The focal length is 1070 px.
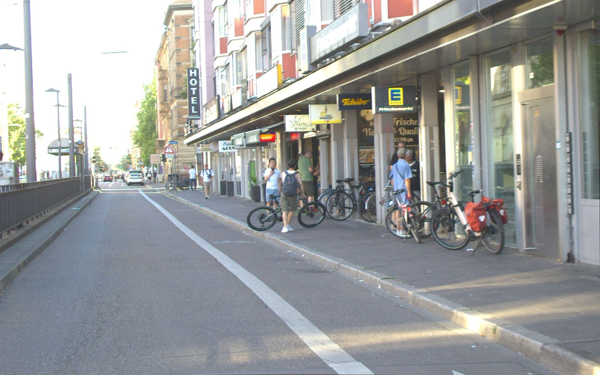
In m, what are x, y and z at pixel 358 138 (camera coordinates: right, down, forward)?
(1.52, -1.12, 26.78)

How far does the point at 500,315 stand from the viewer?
33.4ft

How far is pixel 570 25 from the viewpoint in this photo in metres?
13.4

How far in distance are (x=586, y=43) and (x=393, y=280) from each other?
3.80 meters

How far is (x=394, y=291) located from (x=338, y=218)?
14752mm

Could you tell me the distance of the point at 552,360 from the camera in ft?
26.5

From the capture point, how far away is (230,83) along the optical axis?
178 feet

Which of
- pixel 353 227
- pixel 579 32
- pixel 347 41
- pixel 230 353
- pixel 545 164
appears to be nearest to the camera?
pixel 230 353

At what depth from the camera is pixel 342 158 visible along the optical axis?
93.3 feet

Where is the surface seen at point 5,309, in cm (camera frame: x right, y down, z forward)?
(-324, 138, 1184)

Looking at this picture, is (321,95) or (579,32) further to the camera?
(321,95)

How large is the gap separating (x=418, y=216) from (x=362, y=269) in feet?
10.9

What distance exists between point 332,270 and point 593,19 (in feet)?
18.1

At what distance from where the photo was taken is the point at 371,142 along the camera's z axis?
93.5 ft

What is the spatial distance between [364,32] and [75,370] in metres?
12.6

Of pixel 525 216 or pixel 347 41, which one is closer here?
pixel 525 216

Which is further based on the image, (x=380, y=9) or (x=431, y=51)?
(x=380, y=9)

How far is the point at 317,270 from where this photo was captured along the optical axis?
16133 mm

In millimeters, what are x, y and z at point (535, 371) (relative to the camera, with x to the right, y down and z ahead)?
(1814, 1424, 8192)

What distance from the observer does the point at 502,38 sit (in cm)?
1414

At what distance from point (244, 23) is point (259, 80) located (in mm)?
6411

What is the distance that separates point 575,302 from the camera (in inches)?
419

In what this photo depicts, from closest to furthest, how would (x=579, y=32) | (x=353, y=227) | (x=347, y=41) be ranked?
(x=579, y=32), (x=347, y=41), (x=353, y=227)
